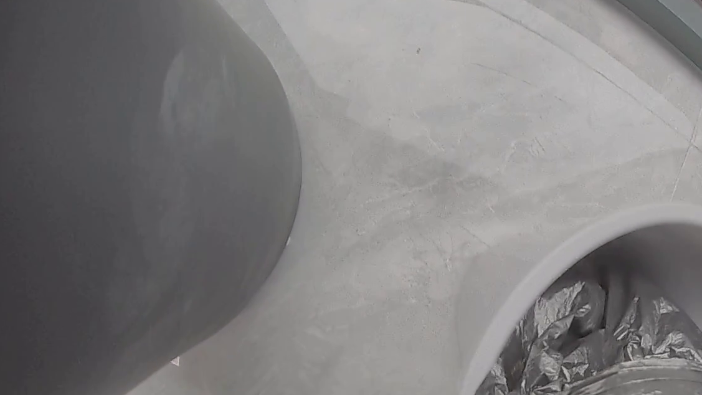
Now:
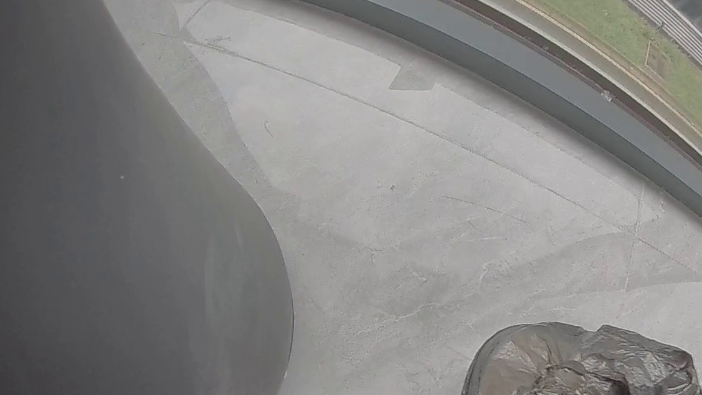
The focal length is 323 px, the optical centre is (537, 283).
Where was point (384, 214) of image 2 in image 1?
[406, 77]
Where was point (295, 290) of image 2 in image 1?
[305, 154]
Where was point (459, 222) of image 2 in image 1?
[489, 92]
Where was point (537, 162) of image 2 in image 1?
[587, 41]
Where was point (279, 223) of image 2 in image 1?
[295, 85]
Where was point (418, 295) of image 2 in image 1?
[435, 166]
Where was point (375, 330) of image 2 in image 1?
[385, 200]
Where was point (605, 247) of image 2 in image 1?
[655, 147]
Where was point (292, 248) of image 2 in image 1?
[306, 110]
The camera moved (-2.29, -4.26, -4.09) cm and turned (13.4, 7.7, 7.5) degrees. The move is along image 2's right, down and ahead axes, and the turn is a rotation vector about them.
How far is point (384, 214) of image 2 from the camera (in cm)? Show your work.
In image 1: (406, 77)
Lens distortion: too large to triangulate
Depth by eye: about 34.5 cm
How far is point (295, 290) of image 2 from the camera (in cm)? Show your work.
In image 1: (305, 154)
Lens distortion: too large to triangulate
Depth by eye: about 29.6 cm
